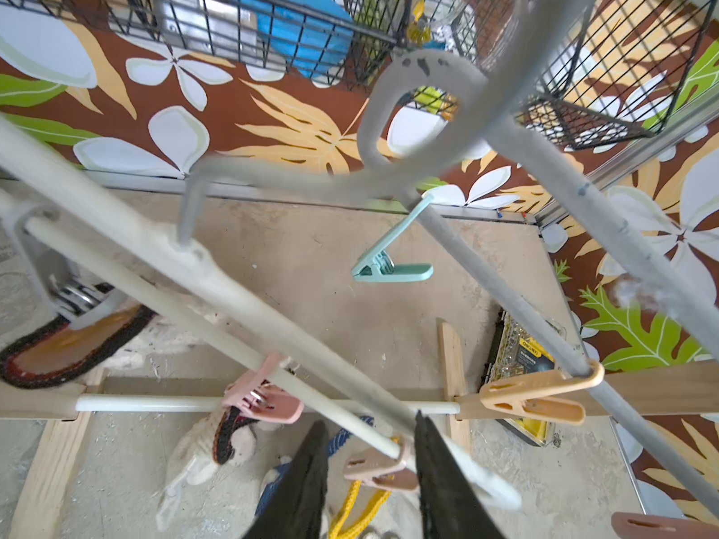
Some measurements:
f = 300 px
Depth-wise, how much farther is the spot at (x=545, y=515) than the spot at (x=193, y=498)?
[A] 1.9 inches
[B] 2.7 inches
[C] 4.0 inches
C
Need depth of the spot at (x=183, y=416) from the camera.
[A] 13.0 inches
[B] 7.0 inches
A
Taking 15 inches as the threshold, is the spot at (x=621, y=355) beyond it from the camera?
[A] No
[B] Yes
B
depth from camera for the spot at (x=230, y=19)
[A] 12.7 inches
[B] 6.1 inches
B
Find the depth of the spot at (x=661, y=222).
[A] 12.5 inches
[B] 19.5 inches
B
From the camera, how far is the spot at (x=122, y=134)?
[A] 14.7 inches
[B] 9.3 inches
A
